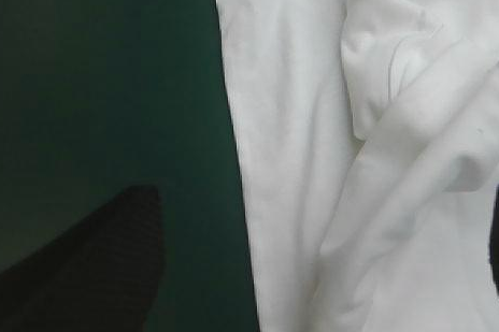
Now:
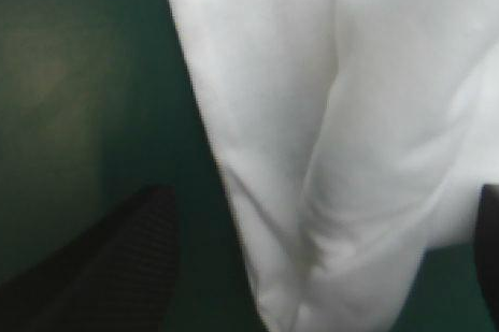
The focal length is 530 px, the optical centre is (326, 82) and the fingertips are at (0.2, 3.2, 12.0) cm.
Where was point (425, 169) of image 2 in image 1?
[350, 326]
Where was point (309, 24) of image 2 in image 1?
[308, 267]
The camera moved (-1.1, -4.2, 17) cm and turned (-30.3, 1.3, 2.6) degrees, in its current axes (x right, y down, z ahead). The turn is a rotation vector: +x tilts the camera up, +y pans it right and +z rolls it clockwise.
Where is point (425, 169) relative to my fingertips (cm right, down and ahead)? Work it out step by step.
Match in image 1: (350, 326)
Lens distortion: small
Without the rotation = (350, 326) rotated by (30.3, -1.3, -2.6) degrees = (340, 29)
Disparity in y = 29 − 169 = -140 px
Pixels from centre = 29 − 82 = -53 px
Depth = (focal length × move down − pixels from centre × move ahead) ÷ disparity = (530 × (-4.2) − (-53) × 17) ÷ (-140) = (-2226 − (-901)) ÷ (-140) = -1325 ÷ (-140) = 9.5 cm
Right of the camera = (x − centre x) × depth ÷ focal length = (425 − 326) × 9.5 ÷ 530 = 1.8 cm
Down from the camera = (y − centre y) × depth ÷ focal length = (169 − 82) × 9.5 ÷ 530 = 1.6 cm
From the fingertips = (right, down, depth) − fingertips = (1.8, 1.6, 9.5) − (0.2, 3.2, 12.0) = (1.6, -1.6, -2.5) cm
Is that point where the fingertips would close? no
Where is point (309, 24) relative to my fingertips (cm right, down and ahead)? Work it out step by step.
Match in image 1: (308, 267)
Lens distortion: small
Without the rotation = (308, 267) rotated by (30.3, -1.3, -2.6) degrees = (298, -21)
Disparity in y = -21 − 24 = -45 px
Pixels from centre = -21 − 82 = -103 px
Depth = (focal length × move down − pixels from centre × move ahead) ÷ disparity = (530 × (-4.2) − (-103) × 17) ÷ (-45) = (-2226 − (-1751)) ÷ (-45) = -475 ÷ (-45) = 10.6 cm
Right of the camera = (x − centre x) × depth ÷ focal length = (309 − 326) × 10.6 ÷ 530 = -0.3 cm
Down from the camera = (y − centre y) × depth ÷ focal length = (24 − 82) × 10.6 ÷ 530 = -1.2 cm
From the fingertips = (right, down, depth) − fingertips = (-0.3, -1.2, 10.6) − (0.2, 3.2, 12.0) = (-0.5, -4.4, -1.4) cm
Is that point where the fingertips would close? no
